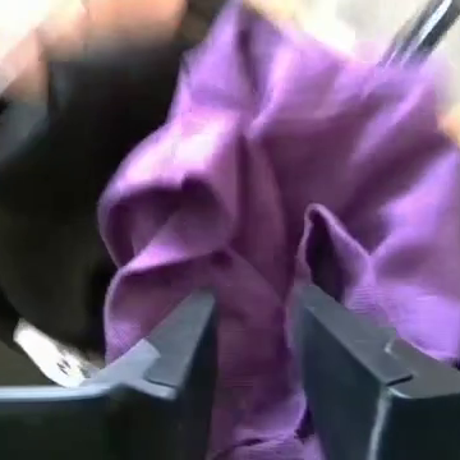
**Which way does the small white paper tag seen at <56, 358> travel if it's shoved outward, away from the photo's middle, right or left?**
Left

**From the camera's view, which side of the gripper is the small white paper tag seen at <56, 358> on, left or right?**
Left

